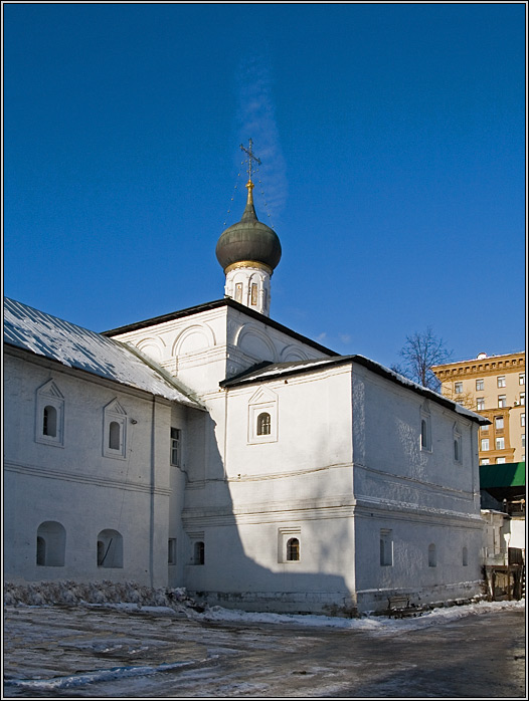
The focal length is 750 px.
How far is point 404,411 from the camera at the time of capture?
68.0ft

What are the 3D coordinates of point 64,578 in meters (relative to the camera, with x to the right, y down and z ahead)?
(-4.34, 4.97, 16.38)

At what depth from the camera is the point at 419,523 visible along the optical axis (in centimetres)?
2028

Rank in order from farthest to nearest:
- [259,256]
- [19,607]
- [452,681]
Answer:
[259,256] → [19,607] → [452,681]

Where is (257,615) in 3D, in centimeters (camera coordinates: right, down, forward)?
(-15, 605, 1720)

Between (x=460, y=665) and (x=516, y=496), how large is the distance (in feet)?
68.3

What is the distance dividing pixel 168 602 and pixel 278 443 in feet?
15.3

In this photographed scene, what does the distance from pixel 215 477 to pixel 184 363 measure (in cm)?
359

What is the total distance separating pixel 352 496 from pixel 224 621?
399 cm

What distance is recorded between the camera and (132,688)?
7547 mm

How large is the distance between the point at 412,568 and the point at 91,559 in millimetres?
8187

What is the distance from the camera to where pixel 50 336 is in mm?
18516

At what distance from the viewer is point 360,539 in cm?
1741

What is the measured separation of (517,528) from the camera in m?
27.5

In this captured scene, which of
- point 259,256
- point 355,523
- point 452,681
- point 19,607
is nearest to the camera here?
point 452,681

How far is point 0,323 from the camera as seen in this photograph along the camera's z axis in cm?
1434

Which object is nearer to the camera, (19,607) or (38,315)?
(19,607)

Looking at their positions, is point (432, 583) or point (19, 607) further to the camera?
point (432, 583)

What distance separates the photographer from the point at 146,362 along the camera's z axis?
2248cm

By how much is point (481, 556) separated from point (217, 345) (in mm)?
11073

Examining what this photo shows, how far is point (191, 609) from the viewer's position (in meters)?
17.3

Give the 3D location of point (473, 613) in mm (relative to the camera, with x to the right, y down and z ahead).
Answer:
(5292, 6669, 19109)
